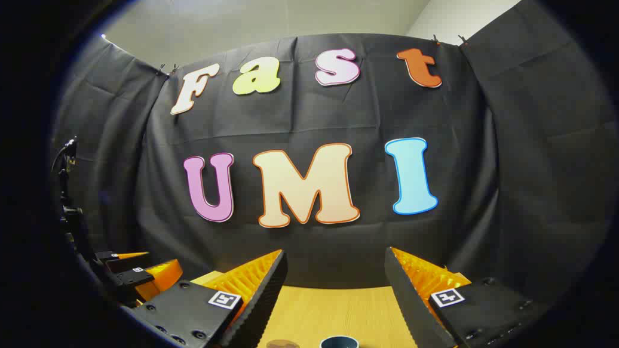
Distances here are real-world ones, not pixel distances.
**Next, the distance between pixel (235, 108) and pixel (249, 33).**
Estimated: 145.5 centimeters.

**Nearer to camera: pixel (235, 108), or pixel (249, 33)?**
Pixel (235, 108) is closer.

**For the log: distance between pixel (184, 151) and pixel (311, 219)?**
59.9 centimeters

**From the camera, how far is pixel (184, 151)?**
Approximately 66.7 centimeters.

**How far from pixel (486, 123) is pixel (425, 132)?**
Best guess: 33.7 centimeters.

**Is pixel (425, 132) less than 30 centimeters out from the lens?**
No

